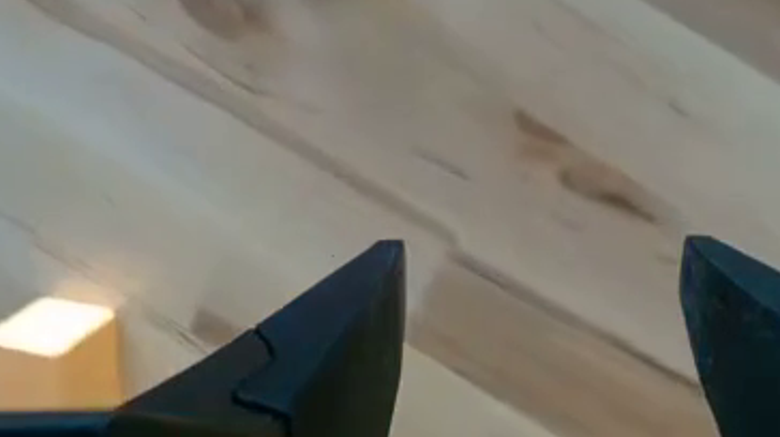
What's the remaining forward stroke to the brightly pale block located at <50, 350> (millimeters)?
About 92 mm, forward only.
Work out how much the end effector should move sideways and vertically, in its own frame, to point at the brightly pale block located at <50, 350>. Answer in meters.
It's 0.154 m to the left and 0.086 m down in the gripper's frame.
